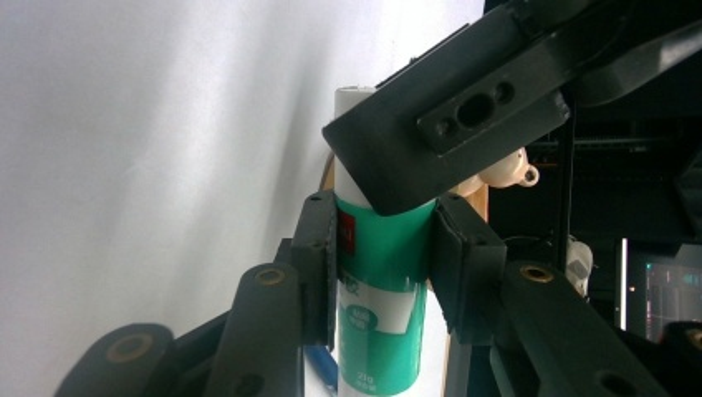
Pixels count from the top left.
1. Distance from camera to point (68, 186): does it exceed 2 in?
yes
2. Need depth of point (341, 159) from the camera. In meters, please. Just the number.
0.072
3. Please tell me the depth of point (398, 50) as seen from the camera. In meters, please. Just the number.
0.284
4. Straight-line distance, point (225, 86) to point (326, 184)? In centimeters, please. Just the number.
7.5
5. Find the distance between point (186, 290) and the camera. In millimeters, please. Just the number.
135
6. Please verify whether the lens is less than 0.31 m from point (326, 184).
yes
